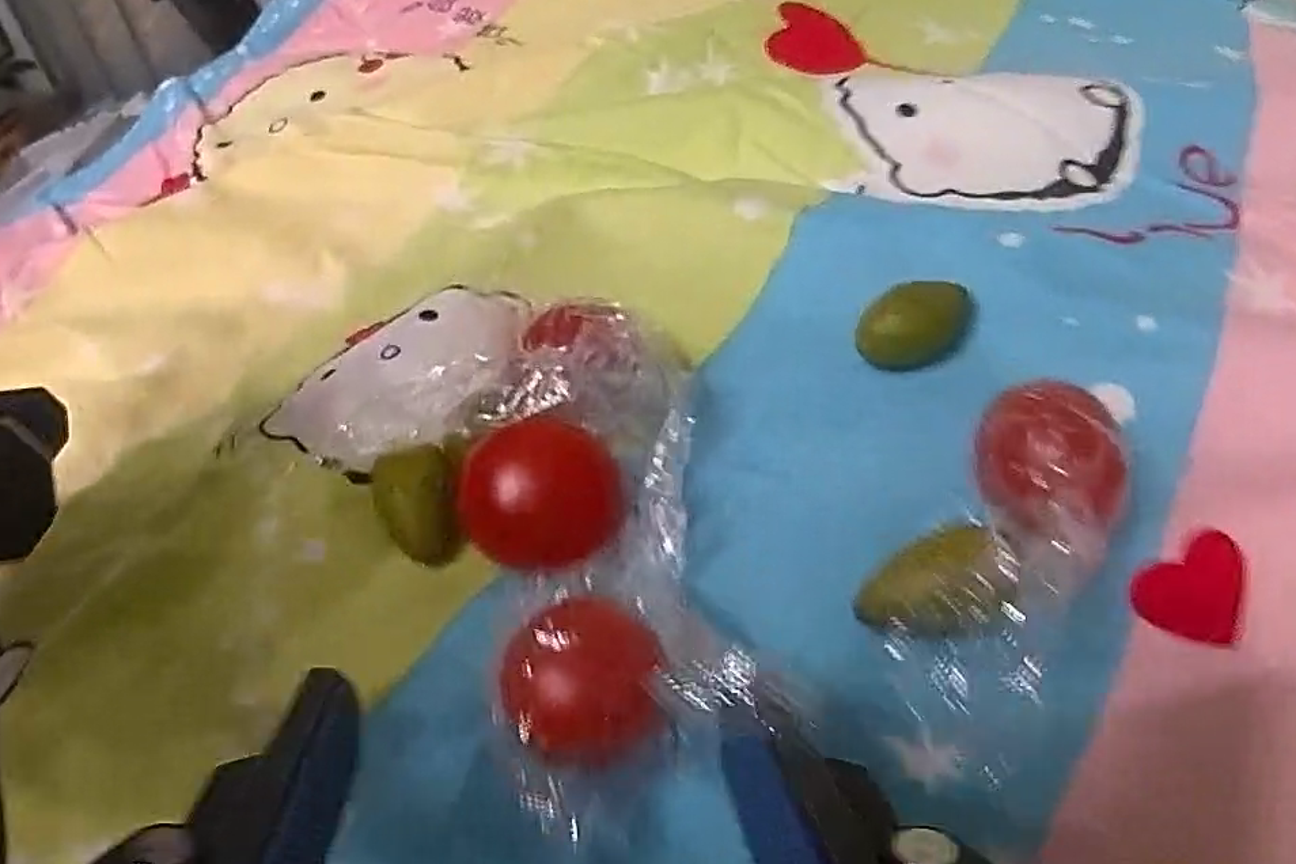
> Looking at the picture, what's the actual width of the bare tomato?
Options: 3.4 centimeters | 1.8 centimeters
3.4 centimeters
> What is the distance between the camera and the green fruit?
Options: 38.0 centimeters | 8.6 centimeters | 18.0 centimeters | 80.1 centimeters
18.0 centimeters
